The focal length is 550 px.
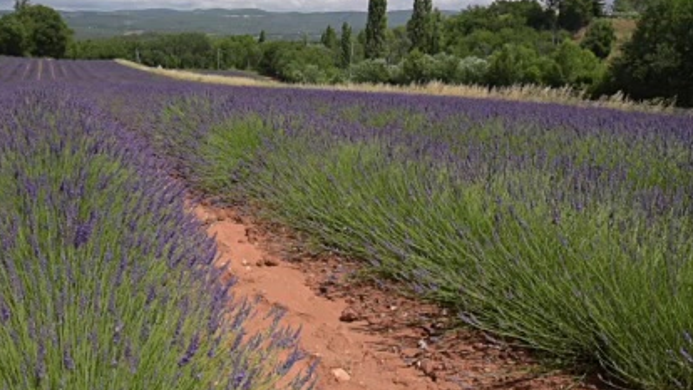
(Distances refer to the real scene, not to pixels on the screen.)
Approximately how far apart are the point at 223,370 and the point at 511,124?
4856 mm

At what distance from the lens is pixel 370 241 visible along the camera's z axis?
3169 millimetres

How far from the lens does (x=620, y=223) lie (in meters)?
2.58

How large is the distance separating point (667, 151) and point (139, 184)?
376cm

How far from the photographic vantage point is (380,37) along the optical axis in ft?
169

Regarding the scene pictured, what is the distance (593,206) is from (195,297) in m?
1.93

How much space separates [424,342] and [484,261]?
431 millimetres

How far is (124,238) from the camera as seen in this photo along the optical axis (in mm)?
2071

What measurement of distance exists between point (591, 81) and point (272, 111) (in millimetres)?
30448

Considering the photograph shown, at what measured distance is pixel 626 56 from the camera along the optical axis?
26590 millimetres

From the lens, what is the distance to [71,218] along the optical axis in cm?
206

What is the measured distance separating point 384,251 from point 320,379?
1050 millimetres

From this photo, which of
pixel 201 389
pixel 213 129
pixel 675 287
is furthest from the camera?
pixel 213 129

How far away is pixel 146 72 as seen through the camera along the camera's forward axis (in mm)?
32475

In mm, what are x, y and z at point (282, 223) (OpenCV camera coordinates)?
(-465, 201, 3928)

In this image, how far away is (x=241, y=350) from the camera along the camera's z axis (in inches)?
63.1

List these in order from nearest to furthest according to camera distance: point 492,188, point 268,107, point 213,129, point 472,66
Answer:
point 492,188 < point 213,129 < point 268,107 < point 472,66

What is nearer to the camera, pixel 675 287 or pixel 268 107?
pixel 675 287

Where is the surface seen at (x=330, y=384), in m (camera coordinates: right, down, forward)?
(-0.06, 0.69, 2.07)

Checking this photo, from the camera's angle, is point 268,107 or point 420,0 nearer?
point 268,107

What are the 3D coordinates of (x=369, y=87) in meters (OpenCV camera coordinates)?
(0.83, -4.11, 21.16)

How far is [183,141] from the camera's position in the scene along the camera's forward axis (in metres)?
6.46

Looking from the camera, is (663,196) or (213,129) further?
(213,129)
